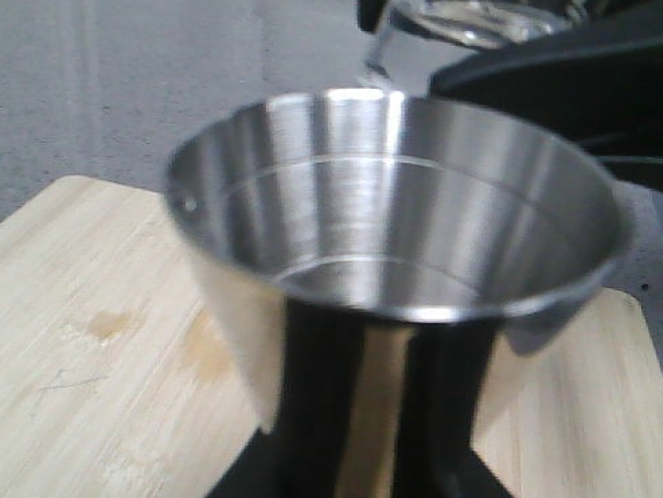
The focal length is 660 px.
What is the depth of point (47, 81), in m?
0.46
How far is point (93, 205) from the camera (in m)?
0.30
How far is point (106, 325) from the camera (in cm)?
23.8
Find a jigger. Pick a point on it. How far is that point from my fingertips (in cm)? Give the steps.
Where the fingertips would meet: pixel (356, 447), depth ≈ 11.6 cm
Jigger: pixel (394, 248), depth ≈ 9.5 cm
Ahead = object depth − fingertip depth = 9.5 − 11.6 = -2.1 cm
Right of the fingertips ≈ 0.6 cm
Down from the fingertips ≈ -3.4 cm
Total distance = √(ahead² + right² + down²) = √((-2.1)² + 0.6² + (-3.4)²) = 4.0 cm
